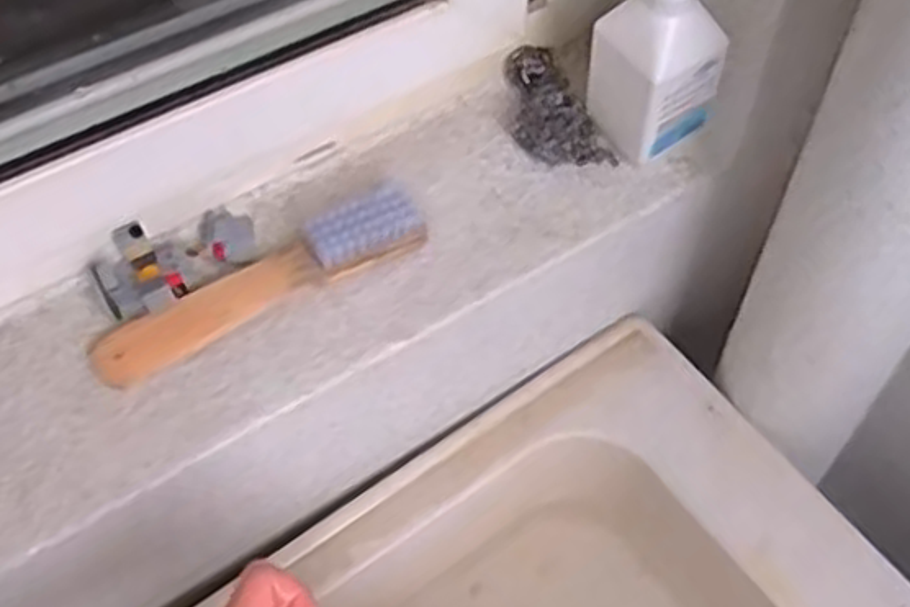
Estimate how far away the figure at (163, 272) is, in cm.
61.3
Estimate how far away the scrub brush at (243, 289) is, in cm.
61.0
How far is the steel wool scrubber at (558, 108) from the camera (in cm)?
70.5
